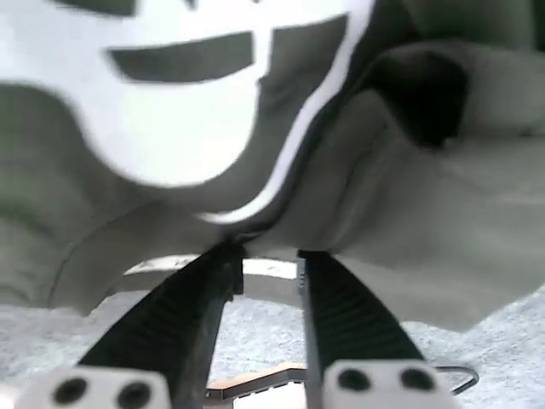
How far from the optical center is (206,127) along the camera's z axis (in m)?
0.098

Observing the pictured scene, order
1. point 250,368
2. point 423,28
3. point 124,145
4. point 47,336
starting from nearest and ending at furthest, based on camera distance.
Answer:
point 423,28 < point 124,145 < point 47,336 < point 250,368

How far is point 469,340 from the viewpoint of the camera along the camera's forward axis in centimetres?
21.0

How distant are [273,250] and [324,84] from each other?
6.3 centimetres

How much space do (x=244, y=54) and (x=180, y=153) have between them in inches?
1.24

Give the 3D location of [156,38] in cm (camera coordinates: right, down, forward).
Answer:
(-2.3, -3.4, 8.1)

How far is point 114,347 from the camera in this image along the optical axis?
3.41 inches

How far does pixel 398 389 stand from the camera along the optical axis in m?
0.073

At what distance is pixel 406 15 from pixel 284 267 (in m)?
0.091

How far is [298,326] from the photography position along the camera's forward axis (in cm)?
19.0

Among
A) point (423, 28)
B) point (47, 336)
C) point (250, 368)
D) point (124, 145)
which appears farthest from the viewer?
point (250, 368)

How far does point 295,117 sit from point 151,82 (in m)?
0.035

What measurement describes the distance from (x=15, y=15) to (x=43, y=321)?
14.2 centimetres

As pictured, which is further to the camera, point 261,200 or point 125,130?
point 261,200

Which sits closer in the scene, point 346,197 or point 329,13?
point 329,13

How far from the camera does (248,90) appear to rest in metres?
0.091

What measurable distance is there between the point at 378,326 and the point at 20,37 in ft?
0.332

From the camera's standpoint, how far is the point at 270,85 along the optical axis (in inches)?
3.57

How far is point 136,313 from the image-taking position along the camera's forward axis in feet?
0.322

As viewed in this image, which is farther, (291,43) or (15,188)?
(15,188)

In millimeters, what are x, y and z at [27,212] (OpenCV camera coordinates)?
(-71, 4, 115)

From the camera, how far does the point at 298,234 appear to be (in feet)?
0.416

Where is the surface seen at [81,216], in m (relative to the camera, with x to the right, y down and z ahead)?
(-0.057, 0.005, 0.119)
